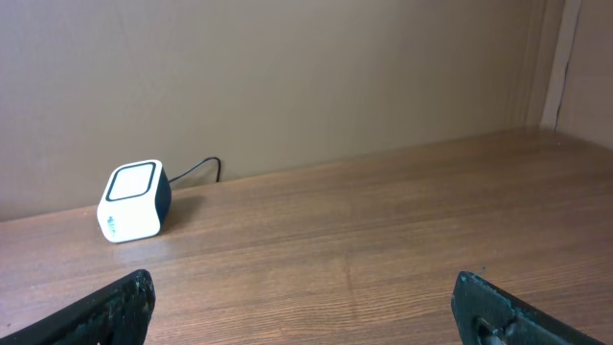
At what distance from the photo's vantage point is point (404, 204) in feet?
1.512

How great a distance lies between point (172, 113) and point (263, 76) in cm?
18.5

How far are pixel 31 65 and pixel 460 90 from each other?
2.555 feet

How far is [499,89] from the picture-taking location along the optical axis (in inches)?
24.03

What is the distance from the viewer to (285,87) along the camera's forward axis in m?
0.578

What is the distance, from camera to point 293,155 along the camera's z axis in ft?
2.080

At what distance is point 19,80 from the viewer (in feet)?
1.763

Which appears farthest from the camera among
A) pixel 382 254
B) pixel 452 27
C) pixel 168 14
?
pixel 452 27

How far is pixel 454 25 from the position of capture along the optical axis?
557mm

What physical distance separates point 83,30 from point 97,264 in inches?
15.08

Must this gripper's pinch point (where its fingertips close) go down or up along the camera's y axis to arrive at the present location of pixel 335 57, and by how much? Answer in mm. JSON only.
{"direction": "up", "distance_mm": 241}

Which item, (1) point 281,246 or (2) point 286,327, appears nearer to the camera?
(2) point 286,327

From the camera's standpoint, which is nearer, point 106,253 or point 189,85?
point 106,253

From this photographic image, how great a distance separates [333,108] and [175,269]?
38.9 cm

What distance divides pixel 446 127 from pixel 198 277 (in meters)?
0.539

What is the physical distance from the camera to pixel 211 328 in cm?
31.4

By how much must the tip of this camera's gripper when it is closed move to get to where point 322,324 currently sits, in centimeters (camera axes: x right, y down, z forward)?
(1.8, 11.2, 20.3)

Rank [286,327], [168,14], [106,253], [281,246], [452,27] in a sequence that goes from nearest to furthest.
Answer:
1. [286,327]
2. [281,246]
3. [106,253]
4. [168,14]
5. [452,27]

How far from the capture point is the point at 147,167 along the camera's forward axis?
0.529m

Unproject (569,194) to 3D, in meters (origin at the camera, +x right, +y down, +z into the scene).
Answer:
(0.365, 0.031, 0.423)

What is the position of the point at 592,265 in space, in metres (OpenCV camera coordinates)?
(0.292, 0.095, 0.311)

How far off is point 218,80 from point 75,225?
374 millimetres

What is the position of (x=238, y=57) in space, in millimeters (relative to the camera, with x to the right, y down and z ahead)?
(-114, -203, 549)

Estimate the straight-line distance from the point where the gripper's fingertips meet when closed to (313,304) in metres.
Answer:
0.249

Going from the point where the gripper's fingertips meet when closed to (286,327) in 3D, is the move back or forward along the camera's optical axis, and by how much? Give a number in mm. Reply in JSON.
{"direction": "forward", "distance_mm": 206}

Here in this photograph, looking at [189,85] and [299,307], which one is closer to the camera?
[299,307]

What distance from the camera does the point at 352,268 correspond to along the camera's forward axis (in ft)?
1.176
